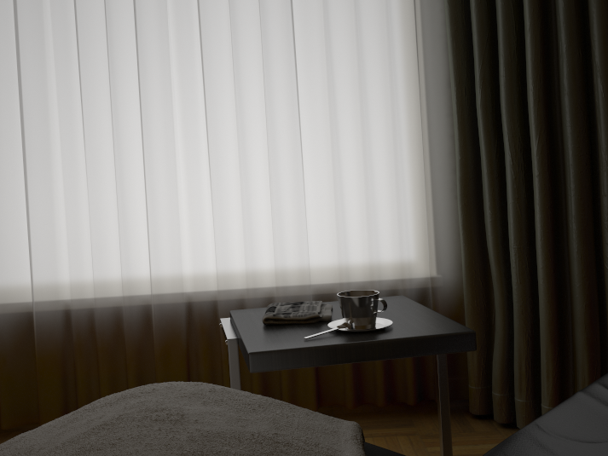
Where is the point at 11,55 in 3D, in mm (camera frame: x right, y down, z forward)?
(-1050, -618, 2629)

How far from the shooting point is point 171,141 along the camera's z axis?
8.66 feet

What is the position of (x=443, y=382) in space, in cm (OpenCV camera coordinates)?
(35, 39, 195)

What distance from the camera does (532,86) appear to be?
91.8 inches

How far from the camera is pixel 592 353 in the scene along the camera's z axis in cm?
230

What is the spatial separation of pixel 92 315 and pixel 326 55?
1.25 metres

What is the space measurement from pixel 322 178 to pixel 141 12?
0.87 metres

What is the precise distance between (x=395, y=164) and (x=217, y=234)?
0.68m

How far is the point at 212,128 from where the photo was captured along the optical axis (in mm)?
2635

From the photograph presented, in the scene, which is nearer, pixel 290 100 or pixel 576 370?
pixel 576 370

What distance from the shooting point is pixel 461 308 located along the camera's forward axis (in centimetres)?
272

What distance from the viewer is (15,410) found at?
8.86 feet

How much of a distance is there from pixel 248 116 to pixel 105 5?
2.09ft

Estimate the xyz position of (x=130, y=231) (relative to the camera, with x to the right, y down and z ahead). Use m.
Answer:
(-0.62, 0.01, 2.66)

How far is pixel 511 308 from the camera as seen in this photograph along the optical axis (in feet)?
8.33

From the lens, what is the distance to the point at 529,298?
7.99 feet

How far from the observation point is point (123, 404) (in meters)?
1.31

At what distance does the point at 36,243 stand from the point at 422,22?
157 cm

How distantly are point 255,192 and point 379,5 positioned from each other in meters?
0.79

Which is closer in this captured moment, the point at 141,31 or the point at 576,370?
the point at 576,370
